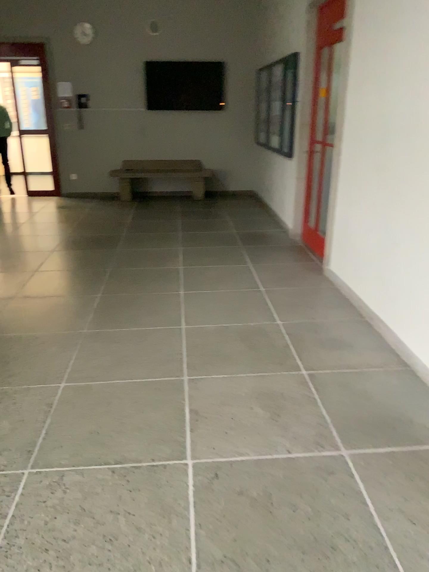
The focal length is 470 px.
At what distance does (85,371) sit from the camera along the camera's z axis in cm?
276

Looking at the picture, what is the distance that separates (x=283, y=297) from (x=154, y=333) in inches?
45.4

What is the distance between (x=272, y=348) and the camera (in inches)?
118

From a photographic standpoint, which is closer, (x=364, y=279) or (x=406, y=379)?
(x=406, y=379)

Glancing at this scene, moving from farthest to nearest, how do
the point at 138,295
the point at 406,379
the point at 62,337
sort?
the point at 138,295
the point at 62,337
the point at 406,379

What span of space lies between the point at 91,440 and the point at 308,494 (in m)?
0.99

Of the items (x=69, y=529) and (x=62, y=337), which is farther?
(x=62, y=337)

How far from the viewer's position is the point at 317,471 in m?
1.99

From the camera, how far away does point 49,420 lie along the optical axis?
2322mm

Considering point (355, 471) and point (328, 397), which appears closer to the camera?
point (355, 471)

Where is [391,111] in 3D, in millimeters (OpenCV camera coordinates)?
(1136, -1076, 3029)

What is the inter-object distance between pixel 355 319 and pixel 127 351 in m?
1.64

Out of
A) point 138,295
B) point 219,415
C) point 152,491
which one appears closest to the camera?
point 152,491

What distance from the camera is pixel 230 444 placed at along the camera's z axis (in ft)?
7.05

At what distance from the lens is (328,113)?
162 inches

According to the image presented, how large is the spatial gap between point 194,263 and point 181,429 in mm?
2536

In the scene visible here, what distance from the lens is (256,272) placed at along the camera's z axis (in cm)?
438

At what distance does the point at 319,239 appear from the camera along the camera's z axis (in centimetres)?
449

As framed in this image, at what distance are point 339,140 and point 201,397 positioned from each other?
251cm

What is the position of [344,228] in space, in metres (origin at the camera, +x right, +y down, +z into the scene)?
(1.06, -0.42, 3.84)

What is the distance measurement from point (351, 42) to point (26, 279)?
330 cm

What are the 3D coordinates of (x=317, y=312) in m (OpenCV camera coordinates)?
(0.77, 0.25, 3.52)

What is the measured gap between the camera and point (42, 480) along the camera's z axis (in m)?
1.94
